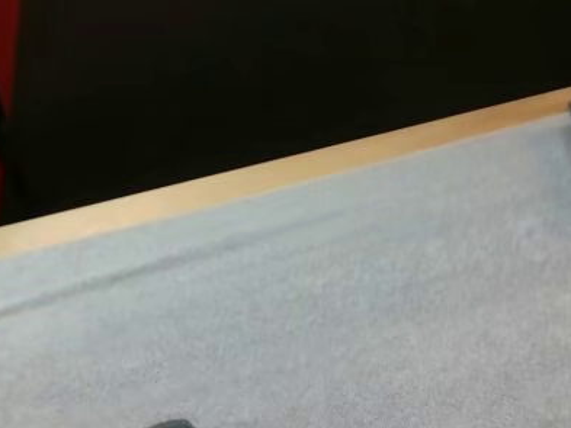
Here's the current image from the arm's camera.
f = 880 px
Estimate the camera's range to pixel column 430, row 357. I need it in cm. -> Its depth is about 57.9 centimeters.
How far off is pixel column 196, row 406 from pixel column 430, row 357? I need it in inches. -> About 6.2 inches.
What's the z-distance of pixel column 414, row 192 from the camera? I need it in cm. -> About 70.7 centimeters from the camera.
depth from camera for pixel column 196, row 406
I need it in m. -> About 0.581 meters from the camera.
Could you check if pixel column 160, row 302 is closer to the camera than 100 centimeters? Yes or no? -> Yes.
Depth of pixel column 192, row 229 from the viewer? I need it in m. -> I'd say 0.719 meters.
